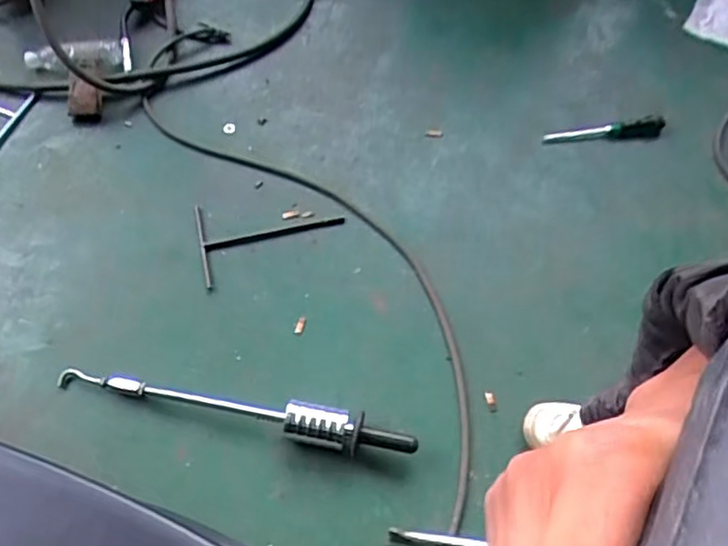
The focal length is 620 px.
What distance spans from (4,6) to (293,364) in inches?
52.53

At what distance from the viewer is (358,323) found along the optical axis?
1.146m

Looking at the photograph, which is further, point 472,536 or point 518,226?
point 518,226

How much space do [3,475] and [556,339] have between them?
0.967m

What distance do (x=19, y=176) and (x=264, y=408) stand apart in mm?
822

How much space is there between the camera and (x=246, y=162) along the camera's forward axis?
4.542 ft

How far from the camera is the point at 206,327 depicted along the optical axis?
1154mm

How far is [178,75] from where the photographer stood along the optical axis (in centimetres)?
161.2

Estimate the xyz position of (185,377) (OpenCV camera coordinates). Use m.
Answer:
(-0.326, 0.192, 1.124)

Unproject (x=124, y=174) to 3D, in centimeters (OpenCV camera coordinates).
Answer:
(-53.2, -21.9, 136.3)

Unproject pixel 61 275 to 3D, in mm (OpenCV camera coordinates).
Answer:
(-603, 6, 1216)

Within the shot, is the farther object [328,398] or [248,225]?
[248,225]

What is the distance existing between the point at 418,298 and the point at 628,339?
38.5 cm

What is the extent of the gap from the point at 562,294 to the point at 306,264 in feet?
1.616

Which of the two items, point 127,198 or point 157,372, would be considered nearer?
point 157,372

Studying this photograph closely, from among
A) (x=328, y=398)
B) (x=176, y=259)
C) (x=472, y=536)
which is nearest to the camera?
(x=472, y=536)

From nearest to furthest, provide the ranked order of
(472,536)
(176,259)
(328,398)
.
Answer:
(472,536) → (328,398) → (176,259)

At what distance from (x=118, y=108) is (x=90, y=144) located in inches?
5.15

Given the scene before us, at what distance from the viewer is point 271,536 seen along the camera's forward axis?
3.226ft

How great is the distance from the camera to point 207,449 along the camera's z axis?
105.1 cm

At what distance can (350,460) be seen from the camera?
40.23 inches

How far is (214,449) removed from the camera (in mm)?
1050

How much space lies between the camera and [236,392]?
1121 millimetres
